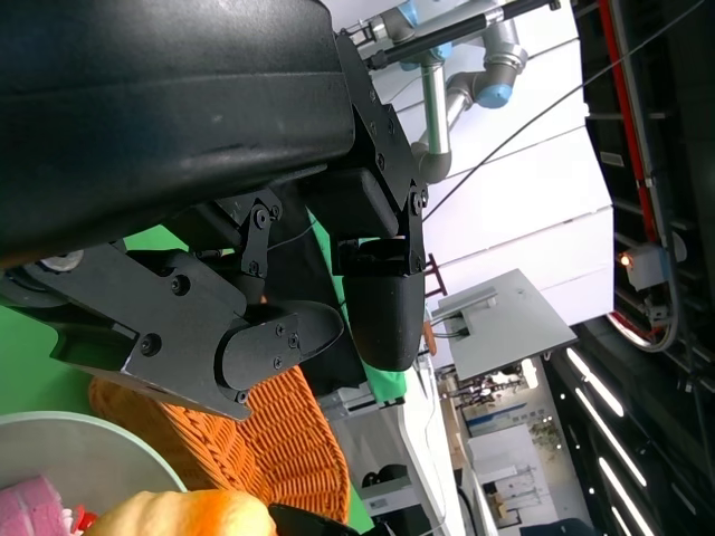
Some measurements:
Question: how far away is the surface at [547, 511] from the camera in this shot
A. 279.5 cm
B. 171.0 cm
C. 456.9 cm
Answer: C

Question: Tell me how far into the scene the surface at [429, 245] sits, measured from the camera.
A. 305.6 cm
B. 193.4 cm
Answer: B

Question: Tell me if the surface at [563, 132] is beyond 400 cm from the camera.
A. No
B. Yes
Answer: A

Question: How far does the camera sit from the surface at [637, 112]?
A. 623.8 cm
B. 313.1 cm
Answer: B

